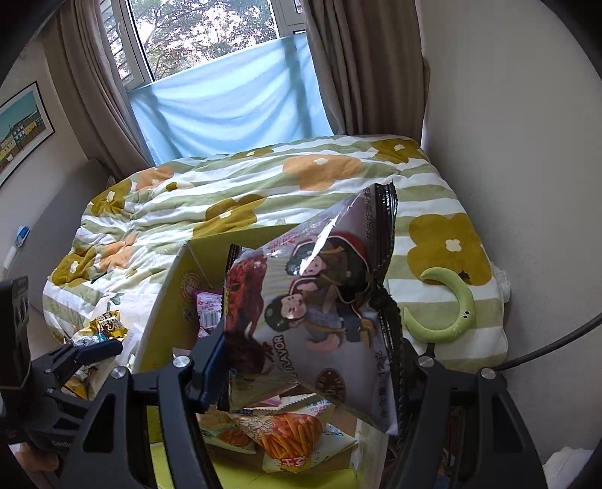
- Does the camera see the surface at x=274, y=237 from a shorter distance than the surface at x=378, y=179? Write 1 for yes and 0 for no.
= 1
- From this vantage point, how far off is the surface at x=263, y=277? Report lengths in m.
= 0.091
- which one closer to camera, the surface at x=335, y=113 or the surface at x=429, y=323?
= surface at x=429, y=323
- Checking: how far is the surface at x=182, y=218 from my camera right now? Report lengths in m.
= 0.867
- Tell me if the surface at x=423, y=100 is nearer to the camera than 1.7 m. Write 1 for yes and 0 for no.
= 1
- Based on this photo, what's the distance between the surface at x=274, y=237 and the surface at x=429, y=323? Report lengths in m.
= 0.398
